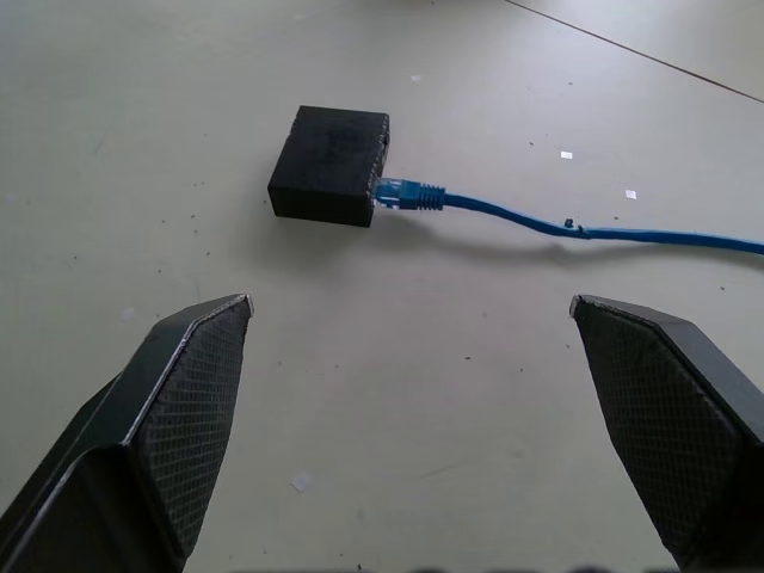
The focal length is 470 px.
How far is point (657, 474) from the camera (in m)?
0.07
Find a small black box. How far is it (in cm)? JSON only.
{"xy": [332, 158], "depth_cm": 20.9}
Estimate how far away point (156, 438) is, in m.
0.06
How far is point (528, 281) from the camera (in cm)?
19.6
